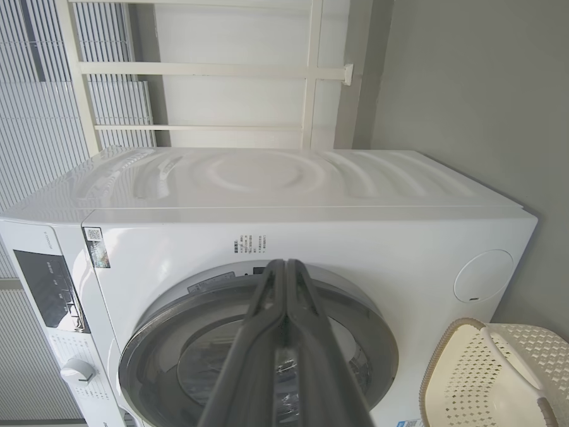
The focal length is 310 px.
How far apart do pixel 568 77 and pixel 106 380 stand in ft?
3.060

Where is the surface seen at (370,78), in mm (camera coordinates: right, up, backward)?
(299, 475, -1144)

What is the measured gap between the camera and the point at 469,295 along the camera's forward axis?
1.707ft

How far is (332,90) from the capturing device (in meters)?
1.309

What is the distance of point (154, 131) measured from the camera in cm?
126.2

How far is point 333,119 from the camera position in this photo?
1352 mm

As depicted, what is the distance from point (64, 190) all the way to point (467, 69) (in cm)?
84.6

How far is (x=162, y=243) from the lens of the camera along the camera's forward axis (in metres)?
0.434

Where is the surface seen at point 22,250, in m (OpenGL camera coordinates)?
(-0.395, -0.055, -0.443)

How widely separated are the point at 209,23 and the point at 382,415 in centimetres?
133.3

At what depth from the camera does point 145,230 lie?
0.428 meters

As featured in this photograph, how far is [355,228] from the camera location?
1.500ft

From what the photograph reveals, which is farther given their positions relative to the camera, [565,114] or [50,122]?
[50,122]

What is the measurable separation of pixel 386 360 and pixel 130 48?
1274 mm

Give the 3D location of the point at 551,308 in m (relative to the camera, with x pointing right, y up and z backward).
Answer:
(0.427, -0.152, -0.482)

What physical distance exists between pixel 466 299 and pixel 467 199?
173 millimetres

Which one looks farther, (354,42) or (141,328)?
(354,42)

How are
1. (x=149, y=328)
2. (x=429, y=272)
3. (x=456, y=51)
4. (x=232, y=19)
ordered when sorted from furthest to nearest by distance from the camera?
1. (x=232, y=19)
2. (x=456, y=51)
3. (x=429, y=272)
4. (x=149, y=328)

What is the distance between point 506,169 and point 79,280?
76.6 centimetres

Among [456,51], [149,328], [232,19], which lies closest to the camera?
[149,328]

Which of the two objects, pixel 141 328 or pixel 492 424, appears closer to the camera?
pixel 141 328

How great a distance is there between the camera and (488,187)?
2.076ft

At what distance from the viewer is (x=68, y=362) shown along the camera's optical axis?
52.4 cm
